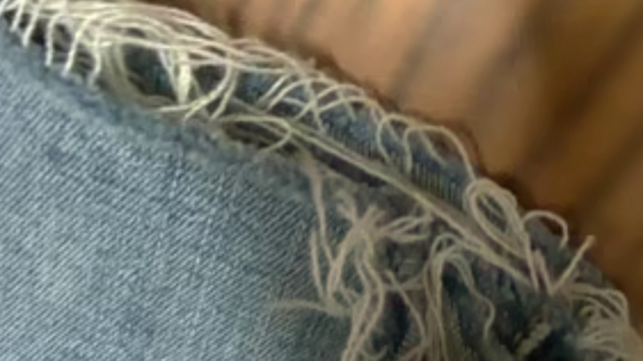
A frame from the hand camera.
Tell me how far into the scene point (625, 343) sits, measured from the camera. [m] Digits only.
0.083
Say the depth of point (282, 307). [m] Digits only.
0.098
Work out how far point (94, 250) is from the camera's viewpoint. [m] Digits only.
0.106
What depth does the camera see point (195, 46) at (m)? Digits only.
0.094
